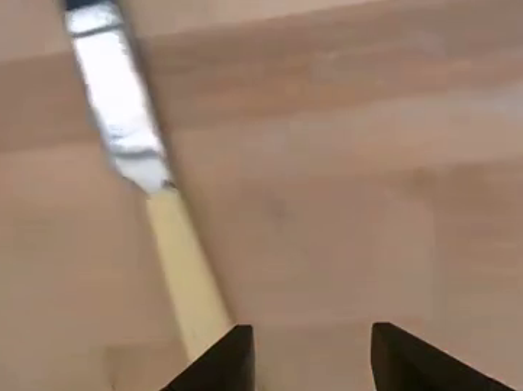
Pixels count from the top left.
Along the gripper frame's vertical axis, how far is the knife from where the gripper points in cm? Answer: 7 centimetres up
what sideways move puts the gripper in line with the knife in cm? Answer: 5 centimetres to the left
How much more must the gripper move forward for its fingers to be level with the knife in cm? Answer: 4 centimetres
